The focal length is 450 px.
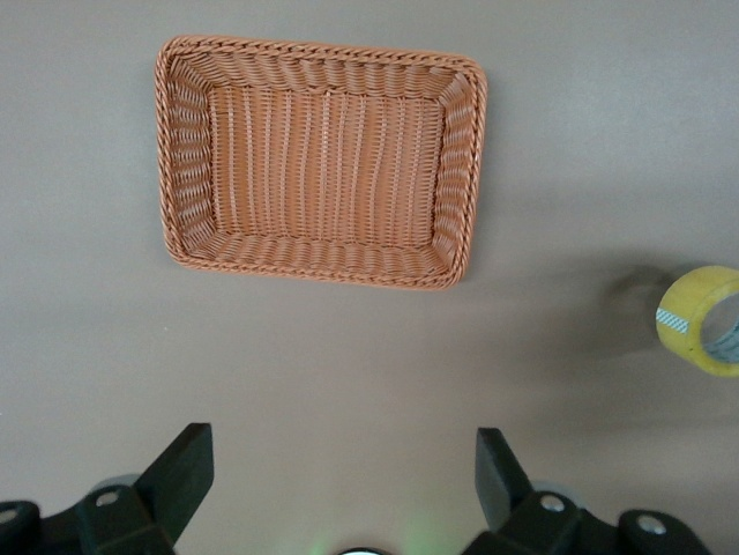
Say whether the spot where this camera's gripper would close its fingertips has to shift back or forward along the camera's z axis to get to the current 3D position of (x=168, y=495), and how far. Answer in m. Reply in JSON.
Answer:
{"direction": "back", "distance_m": 0.045}

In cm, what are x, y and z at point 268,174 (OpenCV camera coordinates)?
(-12.6, -13.0, 53.9)

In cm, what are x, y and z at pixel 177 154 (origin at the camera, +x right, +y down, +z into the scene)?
(-21.9, -14.3, 49.7)

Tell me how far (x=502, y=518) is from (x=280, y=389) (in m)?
0.529

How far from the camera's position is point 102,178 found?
551 millimetres

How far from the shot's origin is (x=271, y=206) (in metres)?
0.550

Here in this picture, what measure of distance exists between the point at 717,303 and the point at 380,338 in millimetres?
405

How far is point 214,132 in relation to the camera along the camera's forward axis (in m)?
0.529

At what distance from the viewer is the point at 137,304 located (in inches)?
23.29

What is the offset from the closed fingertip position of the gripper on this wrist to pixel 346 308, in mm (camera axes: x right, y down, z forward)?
(-23, -29, 415)

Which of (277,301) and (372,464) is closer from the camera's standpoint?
(277,301)

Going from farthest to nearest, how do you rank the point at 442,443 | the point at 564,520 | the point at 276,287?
the point at 442,443 → the point at 276,287 → the point at 564,520

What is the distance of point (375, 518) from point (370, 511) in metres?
0.015

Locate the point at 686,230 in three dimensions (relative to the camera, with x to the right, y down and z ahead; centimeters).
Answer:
(37.8, -6.2, 53.5)

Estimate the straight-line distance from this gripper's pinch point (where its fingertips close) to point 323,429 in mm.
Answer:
487

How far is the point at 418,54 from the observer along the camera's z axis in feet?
1.466

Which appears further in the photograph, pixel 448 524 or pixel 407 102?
pixel 448 524

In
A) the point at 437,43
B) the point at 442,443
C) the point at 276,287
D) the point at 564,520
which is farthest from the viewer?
the point at 442,443

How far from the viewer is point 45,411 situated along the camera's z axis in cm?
63.9

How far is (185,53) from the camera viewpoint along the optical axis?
46.1 centimetres

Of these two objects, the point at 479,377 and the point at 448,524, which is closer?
the point at 479,377

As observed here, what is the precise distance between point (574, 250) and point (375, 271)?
246 millimetres

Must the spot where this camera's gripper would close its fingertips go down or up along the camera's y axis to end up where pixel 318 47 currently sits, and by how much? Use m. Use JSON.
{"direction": "up", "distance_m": 0.300}

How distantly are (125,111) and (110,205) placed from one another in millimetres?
116

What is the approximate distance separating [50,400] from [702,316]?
842mm

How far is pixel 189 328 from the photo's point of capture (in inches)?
23.50

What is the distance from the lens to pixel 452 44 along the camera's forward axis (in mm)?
495
